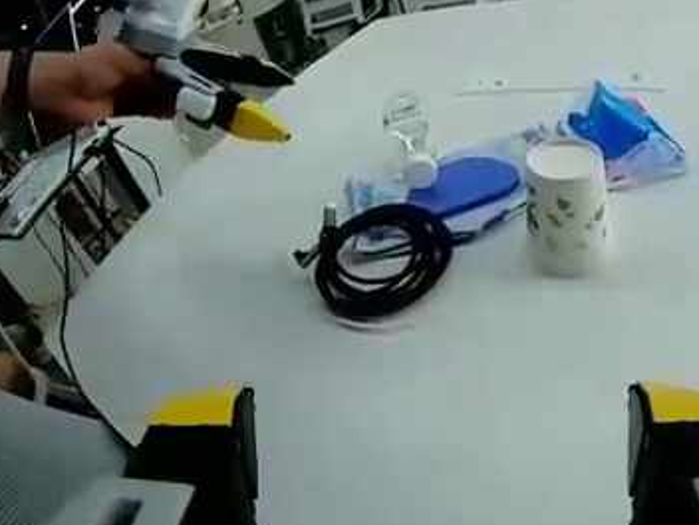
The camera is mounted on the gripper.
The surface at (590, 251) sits 25.5 cm from the camera.
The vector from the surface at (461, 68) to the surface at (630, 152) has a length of 39.6 cm.
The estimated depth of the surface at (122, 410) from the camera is 34.1 cm.
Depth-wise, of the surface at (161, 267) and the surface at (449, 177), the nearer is the surface at (449, 177).
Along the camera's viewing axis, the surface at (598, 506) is 16.0 cm out.
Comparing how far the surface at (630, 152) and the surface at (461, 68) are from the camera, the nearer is the surface at (630, 152).
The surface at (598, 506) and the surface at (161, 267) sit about 50.2 cm from each other.
